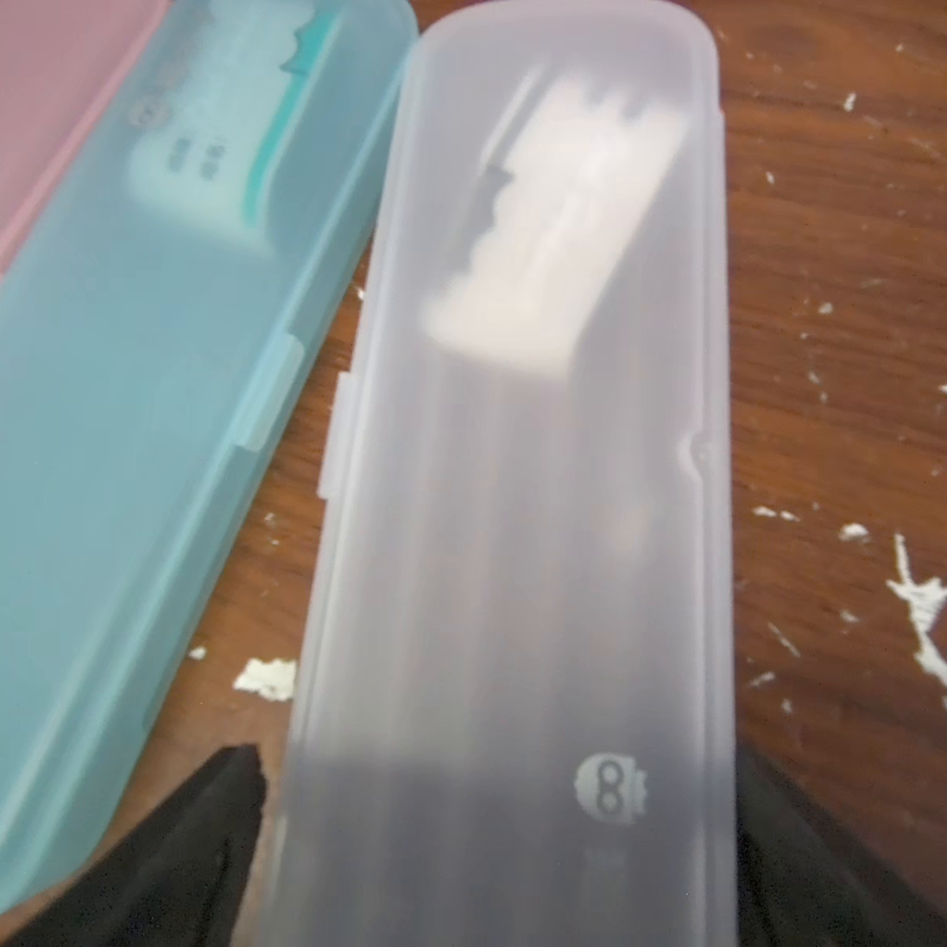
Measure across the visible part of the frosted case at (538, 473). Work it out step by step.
True size: about 8.3 cm
Edges: (323, 473), (728, 473)
Size in the image = 728 - 323 = 405 px
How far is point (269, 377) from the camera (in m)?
0.122
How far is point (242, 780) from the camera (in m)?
0.083
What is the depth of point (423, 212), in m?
0.130
